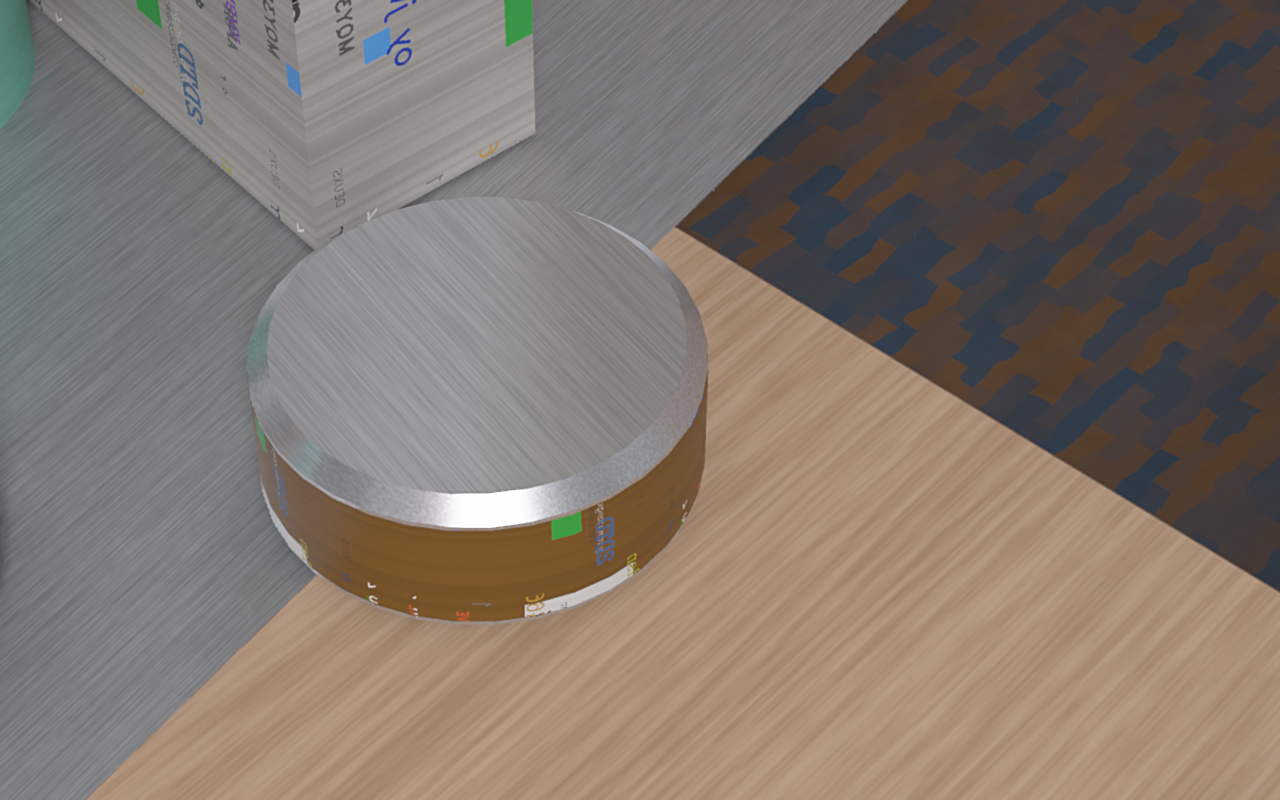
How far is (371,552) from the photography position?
487mm

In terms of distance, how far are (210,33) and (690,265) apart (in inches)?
4.28

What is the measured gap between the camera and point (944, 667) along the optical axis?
49.6 cm

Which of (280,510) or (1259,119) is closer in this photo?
(280,510)

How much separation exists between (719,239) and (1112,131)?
29.6 centimetres

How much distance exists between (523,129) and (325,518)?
0.133m

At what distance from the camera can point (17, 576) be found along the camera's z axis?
0.508 metres

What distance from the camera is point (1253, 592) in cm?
50.8

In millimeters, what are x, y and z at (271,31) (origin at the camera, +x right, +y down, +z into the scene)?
(-72, -72, 533)

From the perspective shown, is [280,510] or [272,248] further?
[272,248]

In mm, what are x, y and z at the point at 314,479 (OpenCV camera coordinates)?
(-57, 14, 483)

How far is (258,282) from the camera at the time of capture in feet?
1.846

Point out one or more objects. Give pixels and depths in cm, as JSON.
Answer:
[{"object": "can", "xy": [479, 409], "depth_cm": 49.0}]

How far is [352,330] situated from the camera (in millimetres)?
504

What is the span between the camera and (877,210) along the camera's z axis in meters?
1.836

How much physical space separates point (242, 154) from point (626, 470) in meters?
0.136

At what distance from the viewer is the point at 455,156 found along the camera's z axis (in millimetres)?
580

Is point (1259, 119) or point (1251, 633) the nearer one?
point (1251, 633)
